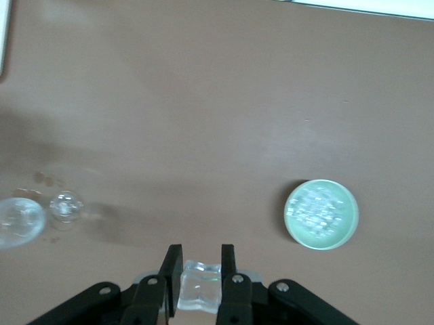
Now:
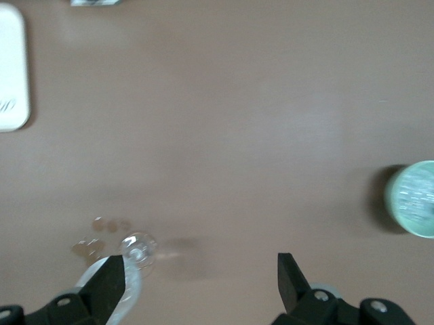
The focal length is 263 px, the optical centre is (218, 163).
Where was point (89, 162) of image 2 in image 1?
[42, 124]
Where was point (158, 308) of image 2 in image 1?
[73, 259]
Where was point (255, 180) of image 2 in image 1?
[176, 167]
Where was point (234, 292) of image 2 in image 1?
[140, 261]
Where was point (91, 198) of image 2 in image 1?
[37, 153]
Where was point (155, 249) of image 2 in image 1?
[81, 209]
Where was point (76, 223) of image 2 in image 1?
[21, 172]
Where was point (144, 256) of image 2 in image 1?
[70, 212]
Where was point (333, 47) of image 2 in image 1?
[269, 65]
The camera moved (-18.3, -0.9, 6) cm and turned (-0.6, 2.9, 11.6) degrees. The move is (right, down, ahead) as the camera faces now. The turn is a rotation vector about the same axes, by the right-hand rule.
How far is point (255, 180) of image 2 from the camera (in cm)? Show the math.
Same point in image 1: (176, 167)
Lens distortion: small
With the camera's turn undone = (176, 167) rotated by (0.6, -2.9, -11.6) degrees = (164, 174)
Parallax in x = 164 − 255 = -91 px
Pixels from centre = 164 − 218 = -54 px
Depth = (focal length × move right − pixels from centre × move ahead) / parallax = (263 × (-18.3) − (-54) × 6) / (-91) = (-4812.9 − (-324)) / (-91) = -4488.9 / (-91) = 49.3 cm
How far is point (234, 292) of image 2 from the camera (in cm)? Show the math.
Same point in image 1: (140, 261)
Lens distortion: small
With the camera's turn undone = (140, 261) rotated by (0.6, -2.9, -11.6) degrees = (147, 274)
Parallax in x = 147 − 234 = -87 px
Pixels from centre = 147 − 218 = -71 px
Depth = (focal length × move right − pixels from centre × move ahead) / parallax = (263 × (-18.3) − (-71) × 6) / (-87) = (-4812.9 − (-426)) / (-87) = -4386.9 / (-87) = 50.4 cm
